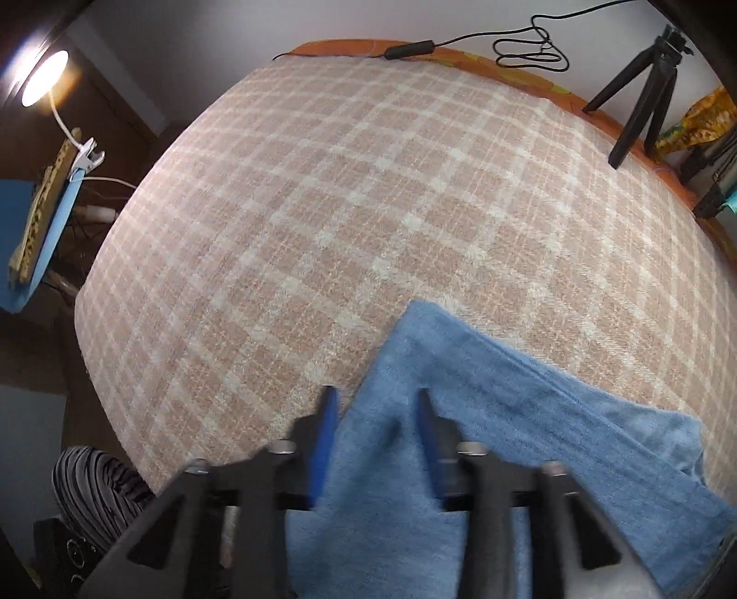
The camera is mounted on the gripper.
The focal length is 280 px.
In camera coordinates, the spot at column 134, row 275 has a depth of 228 mm.
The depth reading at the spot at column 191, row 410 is 179 mm.
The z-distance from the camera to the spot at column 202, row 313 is 195 mm.
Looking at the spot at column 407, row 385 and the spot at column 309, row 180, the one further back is the spot at column 309, row 180.
